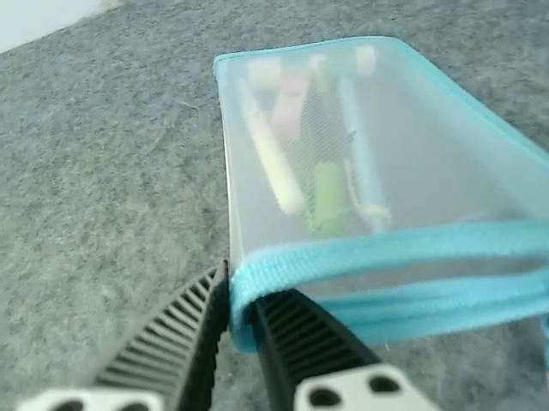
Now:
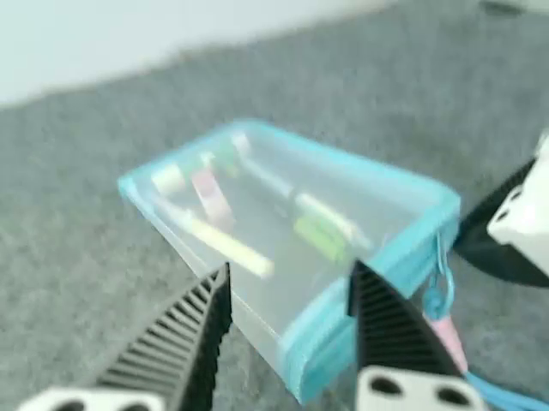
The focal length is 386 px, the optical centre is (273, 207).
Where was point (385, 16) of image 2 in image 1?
out of view
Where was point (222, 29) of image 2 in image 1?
out of view
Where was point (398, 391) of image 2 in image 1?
on the gripper
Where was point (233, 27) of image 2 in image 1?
out of view
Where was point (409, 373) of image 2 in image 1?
on the gripper
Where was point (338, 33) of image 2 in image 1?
out of view
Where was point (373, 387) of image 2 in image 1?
on the gripper
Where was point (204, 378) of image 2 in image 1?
on the gripper
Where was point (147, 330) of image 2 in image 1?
on the gripper
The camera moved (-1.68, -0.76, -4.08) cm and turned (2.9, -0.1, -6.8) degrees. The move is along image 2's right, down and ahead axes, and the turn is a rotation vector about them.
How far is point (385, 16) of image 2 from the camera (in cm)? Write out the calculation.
Match in image 1: out of view, so can't triangulate
Estimated depth ≈ 32.0 cm
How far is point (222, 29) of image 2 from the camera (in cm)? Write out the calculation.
Match in image 1: out of view, so can't triangulate
Estimated depth ≈ 37.1 cm
